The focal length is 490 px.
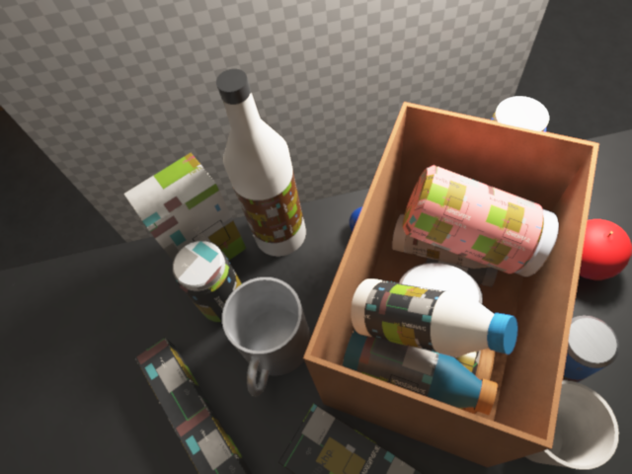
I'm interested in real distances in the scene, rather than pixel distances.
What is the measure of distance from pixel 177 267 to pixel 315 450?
0.26 meters

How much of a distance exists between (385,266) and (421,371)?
248mm

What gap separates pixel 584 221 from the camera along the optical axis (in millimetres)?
450

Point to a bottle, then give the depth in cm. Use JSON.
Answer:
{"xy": [420, 372], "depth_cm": 45.0}

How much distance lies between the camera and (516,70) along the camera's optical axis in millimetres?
1105

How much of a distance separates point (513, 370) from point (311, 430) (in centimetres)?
23.5

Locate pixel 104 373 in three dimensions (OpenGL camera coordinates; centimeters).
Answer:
(-28.1, -18.1, -64.9)

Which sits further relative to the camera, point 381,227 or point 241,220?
point 241,220

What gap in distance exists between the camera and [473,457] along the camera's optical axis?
1.754ft

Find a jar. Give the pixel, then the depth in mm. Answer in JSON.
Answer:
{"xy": [205, 277], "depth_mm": 564}

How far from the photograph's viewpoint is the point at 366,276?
0.62 meters

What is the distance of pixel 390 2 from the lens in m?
0.89

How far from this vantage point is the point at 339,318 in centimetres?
50.6

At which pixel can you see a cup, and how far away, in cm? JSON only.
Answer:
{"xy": [581, 430], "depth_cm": 52.2}

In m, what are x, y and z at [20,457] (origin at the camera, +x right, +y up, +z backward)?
(-0.367, -0.274, -0.608)

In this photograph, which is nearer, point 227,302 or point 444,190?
point 444,190

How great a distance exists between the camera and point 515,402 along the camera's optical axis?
0.50 meters

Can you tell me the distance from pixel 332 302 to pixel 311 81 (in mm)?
682

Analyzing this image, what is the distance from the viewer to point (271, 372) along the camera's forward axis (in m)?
0.61

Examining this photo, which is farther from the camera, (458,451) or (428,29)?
(428,29)
